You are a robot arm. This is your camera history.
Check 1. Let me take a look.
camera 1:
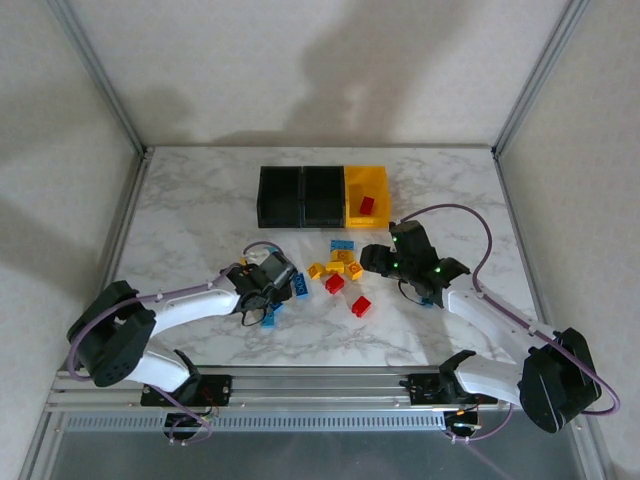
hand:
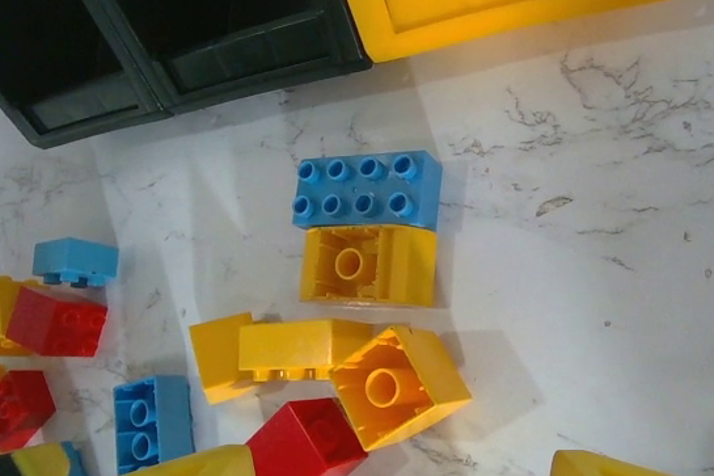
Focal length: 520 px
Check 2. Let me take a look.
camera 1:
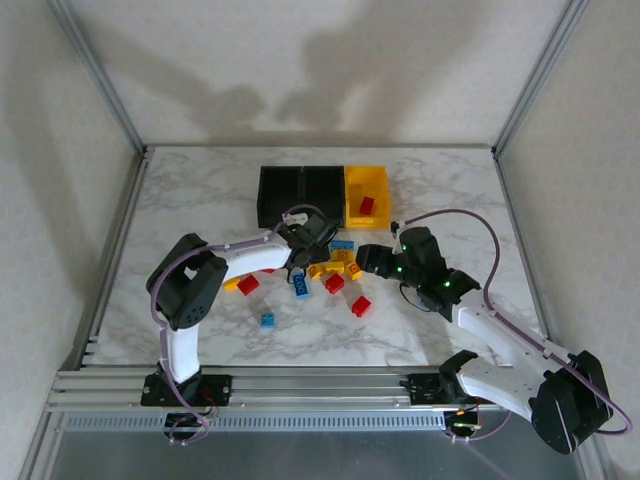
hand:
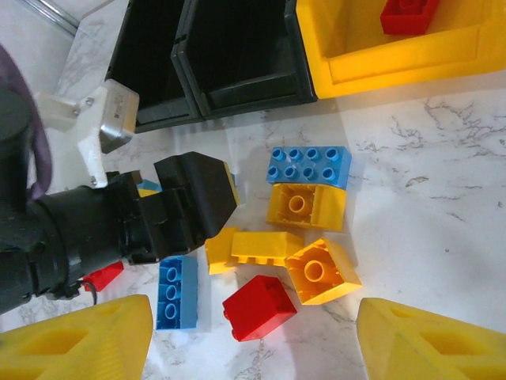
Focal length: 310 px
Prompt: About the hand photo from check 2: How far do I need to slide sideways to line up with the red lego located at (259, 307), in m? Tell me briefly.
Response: Estimate: 0.003 meters to the right.

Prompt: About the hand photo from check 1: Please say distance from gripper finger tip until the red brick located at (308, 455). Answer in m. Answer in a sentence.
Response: That's about 0.114 meters.

